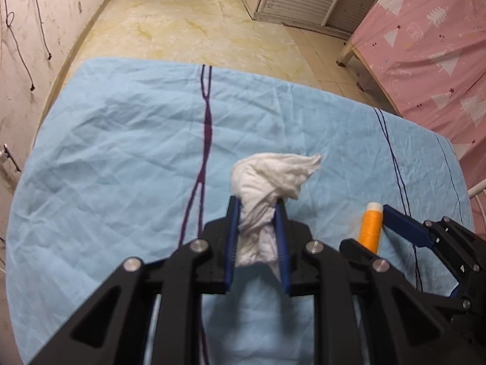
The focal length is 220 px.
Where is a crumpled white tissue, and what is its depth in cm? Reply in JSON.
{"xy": [277, 168], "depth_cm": 11.7}
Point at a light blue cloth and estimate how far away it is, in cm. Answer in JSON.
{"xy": [110, 143], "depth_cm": 12.9}
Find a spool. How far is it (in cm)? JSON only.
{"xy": [369, 228], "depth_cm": 14.5}
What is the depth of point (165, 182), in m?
0.132
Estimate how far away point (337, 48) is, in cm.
193.2
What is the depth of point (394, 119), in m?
0.250
